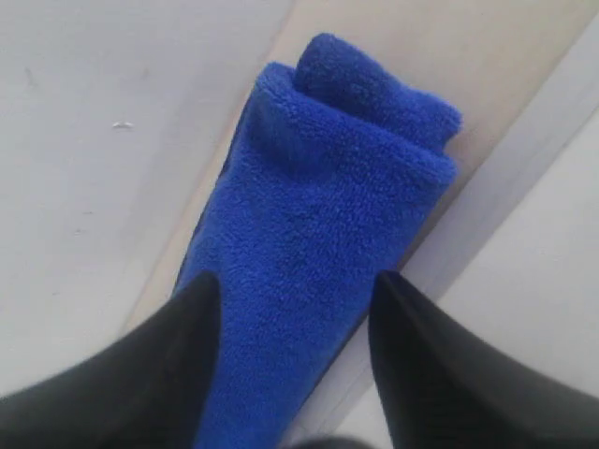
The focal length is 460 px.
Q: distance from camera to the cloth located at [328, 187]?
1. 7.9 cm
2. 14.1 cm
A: 2
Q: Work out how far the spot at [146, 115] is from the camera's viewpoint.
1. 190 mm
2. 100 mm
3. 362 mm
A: 1
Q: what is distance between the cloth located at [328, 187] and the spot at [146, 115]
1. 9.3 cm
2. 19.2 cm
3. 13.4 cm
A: 1
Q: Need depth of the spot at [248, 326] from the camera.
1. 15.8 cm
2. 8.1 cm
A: 1
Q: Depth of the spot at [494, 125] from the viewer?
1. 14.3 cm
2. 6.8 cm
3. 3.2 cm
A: 1
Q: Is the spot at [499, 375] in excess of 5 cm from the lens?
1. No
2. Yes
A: 2
